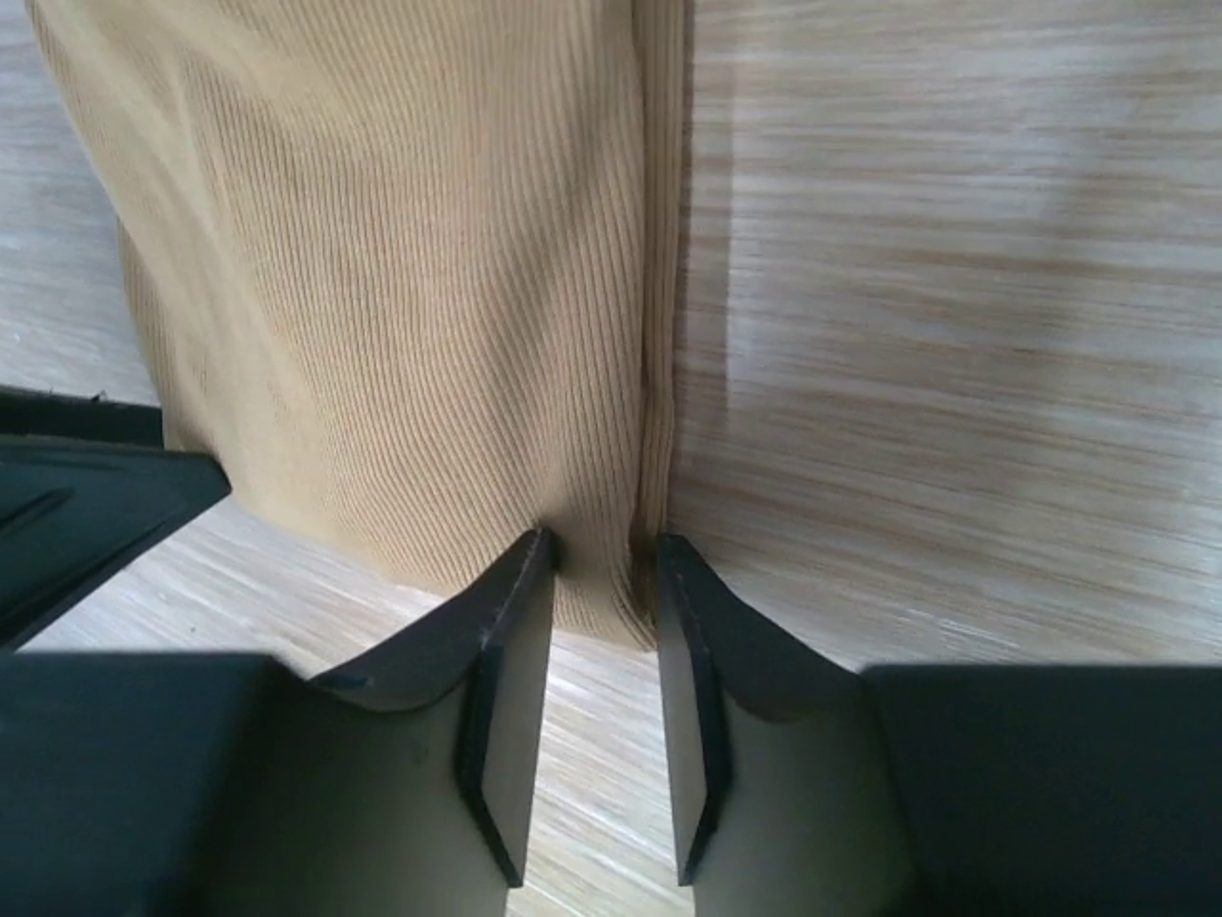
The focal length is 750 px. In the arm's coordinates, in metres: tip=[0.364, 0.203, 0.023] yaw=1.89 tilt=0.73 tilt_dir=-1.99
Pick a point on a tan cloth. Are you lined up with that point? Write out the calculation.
Tan cloth: pixel (401, 211)
Where the gripper would land, going straight down: (599, 547)
Offset right in the picture ≈ -0.037 m
Offset up in the picture ≈ 0.063 m
Picture right, in the arm's axes = (cos(yaw), sin(yaw)) = (cos(1.89), sin(1.89)) = (-0.314, 0.949)
Picture up, in the arm's axes = (-sin(yaw), cos(yaw)) = (-0.949, -0.314)
Move = offset right × picture right + offset up × picture up = -0.037 × (-0.314, 0.949) + 0.063 × (-0.949, -0.314) = (-0.048, -0.055) m
Goal = tip + move = (0.364, 0.203) + (-0.048, -0.055) = (0.316, 0.148) m
Length of the move = √((-0.048)² + (-0.055)²) = 0.073 m
Lined up (within 0.02 m)? 0.073 ≥ 0.02, so no
